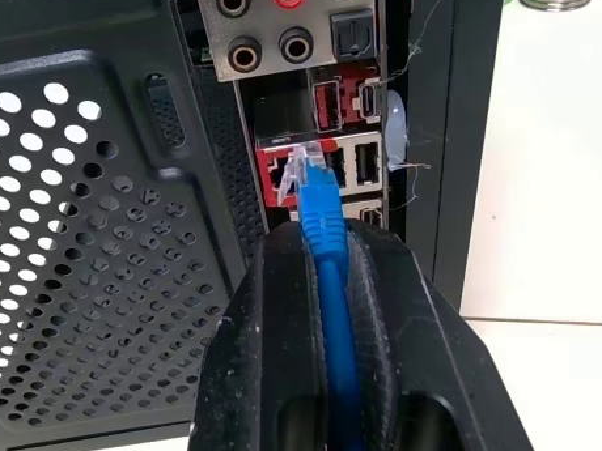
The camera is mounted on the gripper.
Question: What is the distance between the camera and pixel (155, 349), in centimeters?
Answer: roughly 17.2 cm

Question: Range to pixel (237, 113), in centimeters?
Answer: roughly 12.4 cm

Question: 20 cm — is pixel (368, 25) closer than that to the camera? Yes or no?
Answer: yes

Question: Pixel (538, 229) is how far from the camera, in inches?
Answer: roughly 10.5 in

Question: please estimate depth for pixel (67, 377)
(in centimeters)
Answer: roughly 17.7 cm

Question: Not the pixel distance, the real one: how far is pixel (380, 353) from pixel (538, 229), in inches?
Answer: roughly 9.1 in

